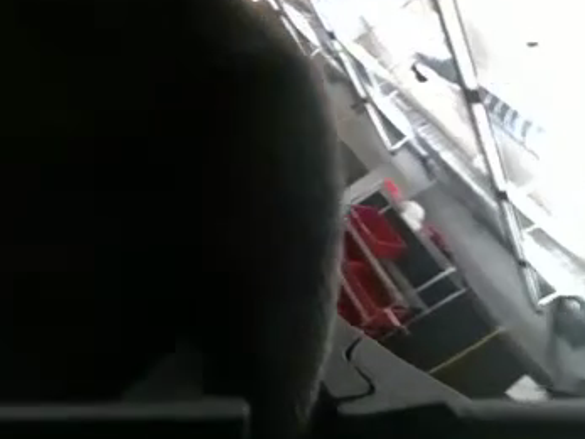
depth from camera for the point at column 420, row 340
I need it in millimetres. about 4934 mm
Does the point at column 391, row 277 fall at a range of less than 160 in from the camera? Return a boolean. false
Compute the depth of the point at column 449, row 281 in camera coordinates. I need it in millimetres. about 5035 mm
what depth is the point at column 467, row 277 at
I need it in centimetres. about 503.4 cm
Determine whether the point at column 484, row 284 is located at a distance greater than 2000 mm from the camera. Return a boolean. true
